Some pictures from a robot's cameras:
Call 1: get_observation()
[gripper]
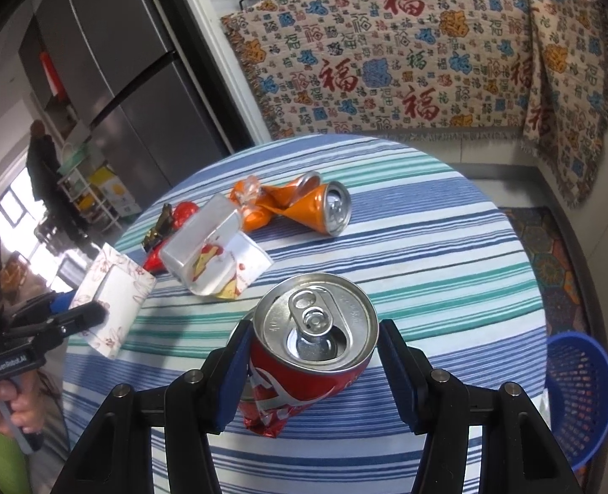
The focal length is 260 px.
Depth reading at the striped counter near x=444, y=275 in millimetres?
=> About 202 mm.
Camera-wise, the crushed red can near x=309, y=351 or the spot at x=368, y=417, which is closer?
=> The crushed red can near x=309, y=351.
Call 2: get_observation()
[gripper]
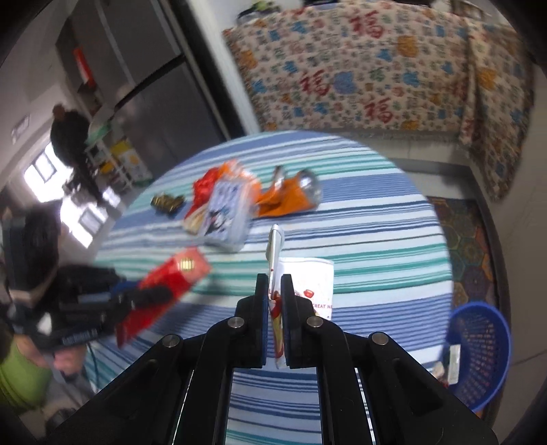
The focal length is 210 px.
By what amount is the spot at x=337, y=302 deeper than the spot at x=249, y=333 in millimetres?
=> About 129 mm.
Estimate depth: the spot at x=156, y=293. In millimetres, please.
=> About 151 mm.
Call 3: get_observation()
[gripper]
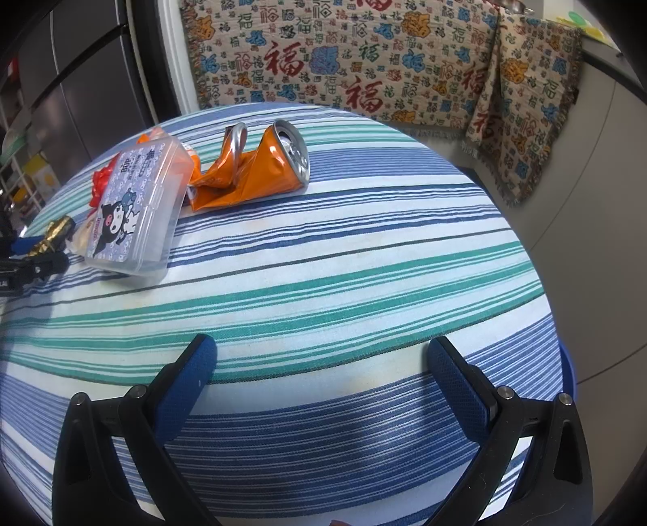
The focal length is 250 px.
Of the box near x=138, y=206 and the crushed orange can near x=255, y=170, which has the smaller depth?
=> The box.
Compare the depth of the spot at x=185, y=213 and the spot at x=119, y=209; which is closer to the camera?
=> The spot at x=119, y=209.
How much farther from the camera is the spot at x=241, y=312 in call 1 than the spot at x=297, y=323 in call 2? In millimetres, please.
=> 170 mm.
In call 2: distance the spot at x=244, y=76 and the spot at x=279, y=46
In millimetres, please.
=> About 213 mm.
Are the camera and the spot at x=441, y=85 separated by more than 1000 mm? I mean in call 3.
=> No.
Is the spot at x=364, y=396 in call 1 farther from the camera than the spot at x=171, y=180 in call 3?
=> Yes.
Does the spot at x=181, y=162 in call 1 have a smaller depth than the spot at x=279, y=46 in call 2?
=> No.
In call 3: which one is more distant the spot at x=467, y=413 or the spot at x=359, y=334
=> The spot at x=359, y=334.
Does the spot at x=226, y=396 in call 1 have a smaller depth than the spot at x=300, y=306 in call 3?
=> Yes.
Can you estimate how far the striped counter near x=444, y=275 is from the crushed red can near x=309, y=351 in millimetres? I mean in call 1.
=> About 160 mm.
